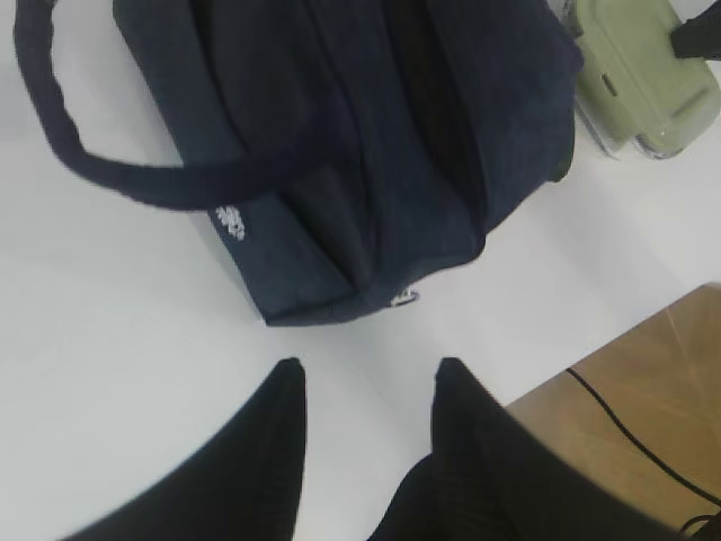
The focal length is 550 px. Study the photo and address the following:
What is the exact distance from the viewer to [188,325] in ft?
1.081

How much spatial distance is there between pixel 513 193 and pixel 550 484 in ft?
0.543

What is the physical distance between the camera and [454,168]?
21.0 cm

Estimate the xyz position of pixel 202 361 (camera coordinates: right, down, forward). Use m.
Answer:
(-0.093, 0.064, 0.328)

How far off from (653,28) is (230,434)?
475 millimetres

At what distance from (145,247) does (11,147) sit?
0.090 meters

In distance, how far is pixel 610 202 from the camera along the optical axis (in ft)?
1.544

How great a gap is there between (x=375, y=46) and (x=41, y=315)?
23.4cm

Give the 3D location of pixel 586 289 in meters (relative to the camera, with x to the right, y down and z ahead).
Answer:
(0.181, 0.030, 0.446)

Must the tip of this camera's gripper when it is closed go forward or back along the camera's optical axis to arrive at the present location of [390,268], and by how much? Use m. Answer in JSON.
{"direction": "forward", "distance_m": 0.100}

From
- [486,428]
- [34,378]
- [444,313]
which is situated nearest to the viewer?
[486,428]

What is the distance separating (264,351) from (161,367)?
2.34 inches

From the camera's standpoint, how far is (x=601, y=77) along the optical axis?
42.3cm

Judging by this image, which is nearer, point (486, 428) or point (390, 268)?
point (486, 428)

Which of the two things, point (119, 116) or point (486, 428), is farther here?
point (119, 116)

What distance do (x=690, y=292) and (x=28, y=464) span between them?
0.507 metres

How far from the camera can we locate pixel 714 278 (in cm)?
50.0

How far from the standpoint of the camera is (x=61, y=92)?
1.075 ft

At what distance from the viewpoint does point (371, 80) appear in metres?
0.194

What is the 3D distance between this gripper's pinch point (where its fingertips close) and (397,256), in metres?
0.100

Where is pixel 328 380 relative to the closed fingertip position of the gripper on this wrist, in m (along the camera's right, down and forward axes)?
(-0.023, 0.050, 0.234)

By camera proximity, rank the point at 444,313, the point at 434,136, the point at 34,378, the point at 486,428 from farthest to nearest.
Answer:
the point at 444,313 → the point at 34,378 → the point at 434,136 → the point at 486,428

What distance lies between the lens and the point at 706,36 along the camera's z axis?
16.33 inches

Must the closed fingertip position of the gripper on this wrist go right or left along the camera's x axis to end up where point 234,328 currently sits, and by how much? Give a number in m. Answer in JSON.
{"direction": "left", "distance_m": 0.079}

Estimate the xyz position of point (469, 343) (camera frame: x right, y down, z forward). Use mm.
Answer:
(78, 65, 399)

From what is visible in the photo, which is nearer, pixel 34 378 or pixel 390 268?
pixel 390 268

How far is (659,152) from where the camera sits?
1.440 feet
